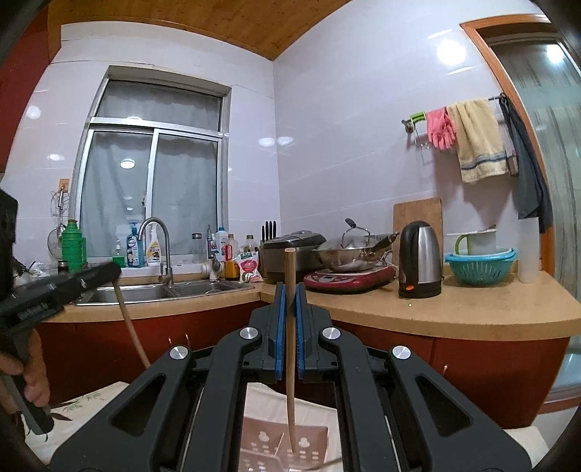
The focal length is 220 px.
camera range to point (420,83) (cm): 84.0
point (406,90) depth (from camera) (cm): 91.3
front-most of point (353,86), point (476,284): point (476,284)
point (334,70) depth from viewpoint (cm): 128.4
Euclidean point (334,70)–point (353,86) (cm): 25.9
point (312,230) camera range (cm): 150.4
